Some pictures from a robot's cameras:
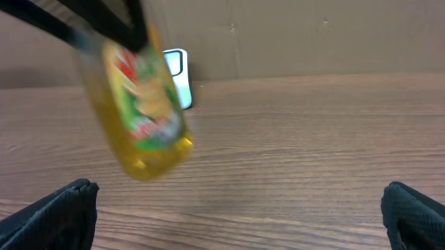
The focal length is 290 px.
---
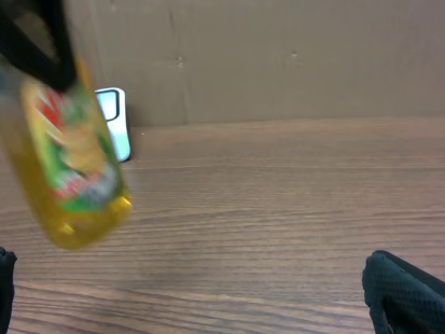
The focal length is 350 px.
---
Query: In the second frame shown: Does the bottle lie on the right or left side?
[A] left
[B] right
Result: [A] left
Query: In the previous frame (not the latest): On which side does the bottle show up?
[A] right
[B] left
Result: [B] left
